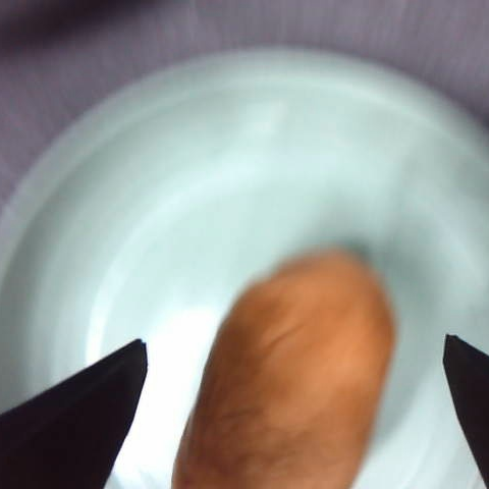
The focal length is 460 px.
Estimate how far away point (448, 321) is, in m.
0.157
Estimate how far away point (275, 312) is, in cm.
10.5
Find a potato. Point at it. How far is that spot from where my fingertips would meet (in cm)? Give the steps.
Where the fingertips would meet: at (299, 353), depth ≈ 12.3 cm
Potato: at (290, 382), depth ≈ 10.3 cm
Ahead = object depth - fingertip depth = 10.3 - 12.3 = -2.0 cm
Right of the fingertips ≈ -0.2 cm
Down from the fingertips ≈ 0.2 cm
Distance = √(ahead² + right² + down²) = √((-2.0)² + (-0.2)² + 0.2²) = 2.0 cm
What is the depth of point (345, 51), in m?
0.166
